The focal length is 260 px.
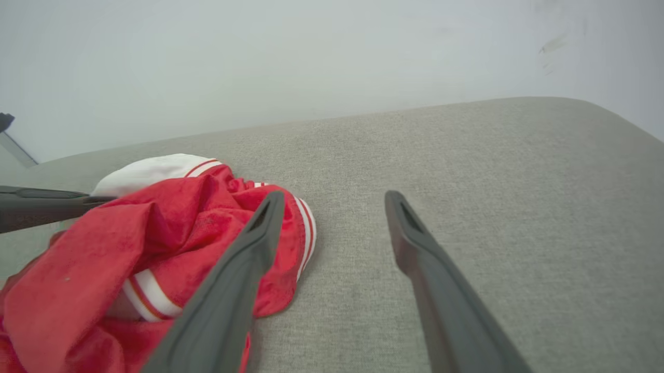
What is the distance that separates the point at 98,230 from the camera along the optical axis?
0.465ft

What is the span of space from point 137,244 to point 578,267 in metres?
0.279

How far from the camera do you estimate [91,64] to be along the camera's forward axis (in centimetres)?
54.5

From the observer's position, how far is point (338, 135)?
1.126ft

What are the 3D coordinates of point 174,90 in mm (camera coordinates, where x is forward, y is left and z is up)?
(572, 359, 213)

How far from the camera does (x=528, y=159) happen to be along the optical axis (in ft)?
0.815

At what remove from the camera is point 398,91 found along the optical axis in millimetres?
540

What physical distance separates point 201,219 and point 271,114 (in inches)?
18.08

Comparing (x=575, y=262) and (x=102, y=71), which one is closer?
(x=575, y=262)

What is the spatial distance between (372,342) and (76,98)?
862mm

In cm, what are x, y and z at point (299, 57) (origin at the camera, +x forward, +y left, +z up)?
(50.9, 6.4, 25.6)

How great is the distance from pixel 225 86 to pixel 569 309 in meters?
0.631

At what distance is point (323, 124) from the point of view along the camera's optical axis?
1.270 ft

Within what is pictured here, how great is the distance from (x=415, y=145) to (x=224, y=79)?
455 mm

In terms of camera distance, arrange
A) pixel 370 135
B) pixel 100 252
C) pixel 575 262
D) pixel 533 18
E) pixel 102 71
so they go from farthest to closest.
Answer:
pixel 102 71, pixel 533 18, pixel 370 135, pixel 575 262, pixel 100 252

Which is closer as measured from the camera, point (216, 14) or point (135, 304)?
point (135, 304)

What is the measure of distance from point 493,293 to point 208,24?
60.4 cm

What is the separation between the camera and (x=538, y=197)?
0.691 ft

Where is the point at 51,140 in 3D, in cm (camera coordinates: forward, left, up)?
(69.9, 82.1, 12.7)

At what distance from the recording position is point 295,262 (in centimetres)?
16.8

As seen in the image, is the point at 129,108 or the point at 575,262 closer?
the point at 575,262

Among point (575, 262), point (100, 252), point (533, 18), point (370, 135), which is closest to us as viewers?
point (100, 252)

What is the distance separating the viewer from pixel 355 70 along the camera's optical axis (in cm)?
51.8
